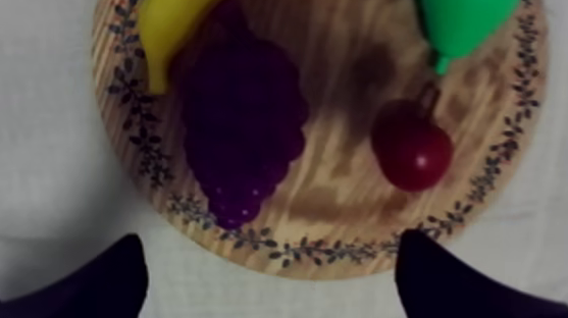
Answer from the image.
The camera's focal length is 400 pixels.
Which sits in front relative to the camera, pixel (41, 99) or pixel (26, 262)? pixel (41, 99)
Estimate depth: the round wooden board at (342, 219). 24.3 cm
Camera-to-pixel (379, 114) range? 21.6 cm
